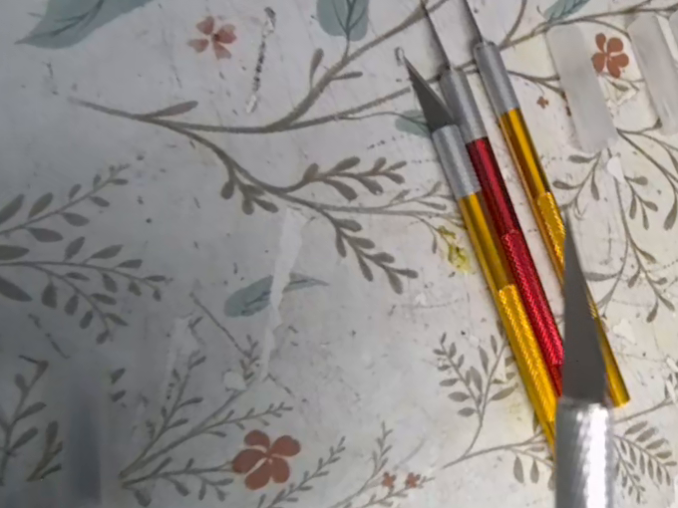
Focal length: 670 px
<question>How far is the point at column 148, row 455 from me, looking through this camera (m)?</question>
<answer>0.17</answer>
<question>Give me the range from the camera to the point at column 616, row 31. Report lengths in m.</question>
<answer>0.22</answer>
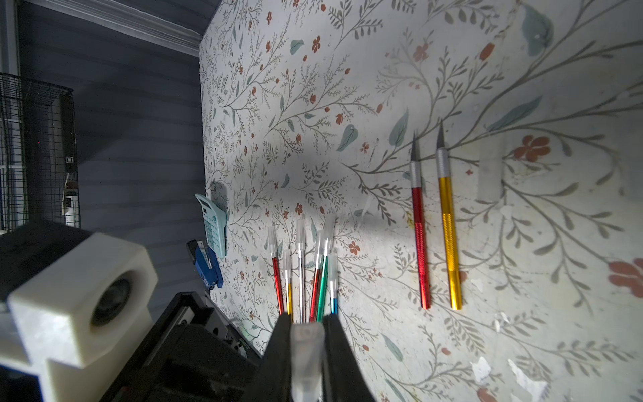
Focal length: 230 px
<question>How far is the point at column 243, row 297 from me, looking through this camera (m)?</question>
<answer>0.49</answer>
<question>Give me the range from the camera to the point at column 283, row 244. Report lengths in m.</question>
<answer>0.36</answer>
